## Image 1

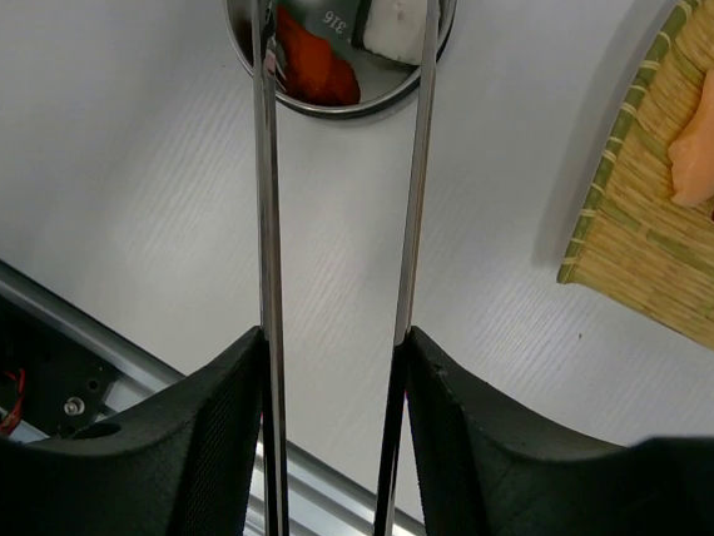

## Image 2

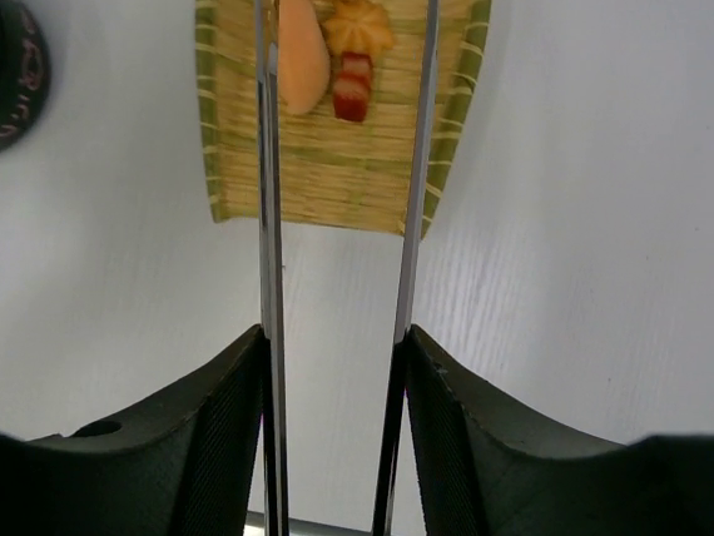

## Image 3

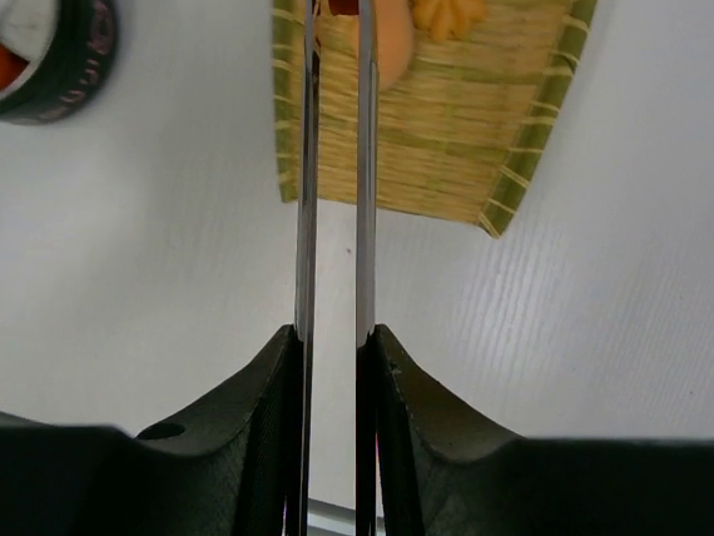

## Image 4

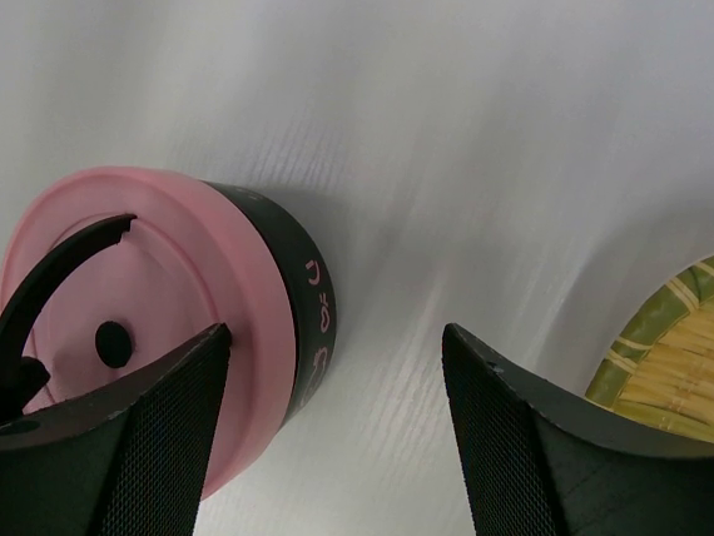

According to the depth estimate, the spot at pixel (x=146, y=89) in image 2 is 311 millimetres from the camera.
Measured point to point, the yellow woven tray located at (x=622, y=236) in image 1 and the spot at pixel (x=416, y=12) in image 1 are 173 millimetres apart.
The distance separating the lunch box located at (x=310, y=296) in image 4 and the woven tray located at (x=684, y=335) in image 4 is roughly 124 millimetres.
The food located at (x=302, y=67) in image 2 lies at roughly 291 millimetres from the camera.
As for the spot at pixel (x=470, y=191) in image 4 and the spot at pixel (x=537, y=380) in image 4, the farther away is the spot at pixel (x=470, y=191) in image 4.
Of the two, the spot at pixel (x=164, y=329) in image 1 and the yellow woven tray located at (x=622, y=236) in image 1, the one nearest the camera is the yellow woven tray located at (x=622, y=236) in image 1.
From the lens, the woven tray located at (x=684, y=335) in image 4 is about 154 millimetres away.
